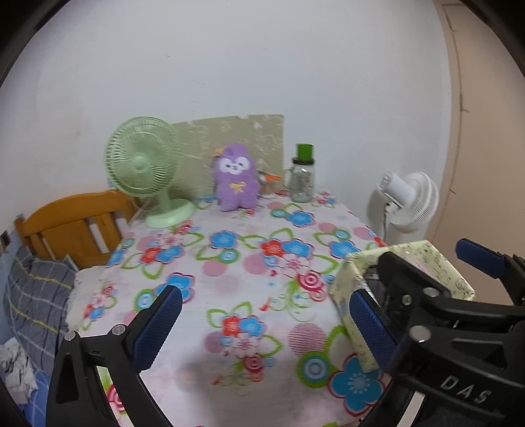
> From this photo, how wide is the purple plush toy at (238,189) (centimeters)?
~13.1 cm.
> depth of the purple plush toy at (238,189)
Report lengths in centimeters.
~59.1 cm.
> What is the distance between the mint-green desk fan at (143,151) and the green lid at (305,150), measured point to point (centimeters)?
~45.2 cm.
> Out of the green lid at (305,150) and the mint-green desk fan at (143,151), which is closer in?
The mint-green desk fan.
